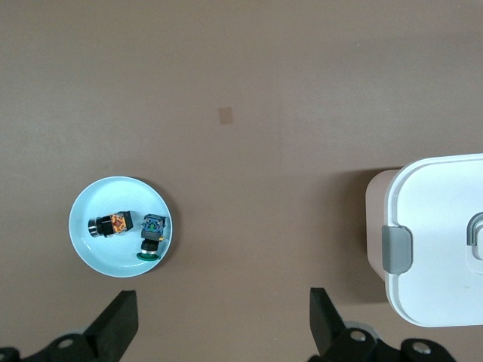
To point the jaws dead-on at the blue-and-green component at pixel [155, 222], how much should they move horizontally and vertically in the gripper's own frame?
left: 145 mm, then down: 35 mm
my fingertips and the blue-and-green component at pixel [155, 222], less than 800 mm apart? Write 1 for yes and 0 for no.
1
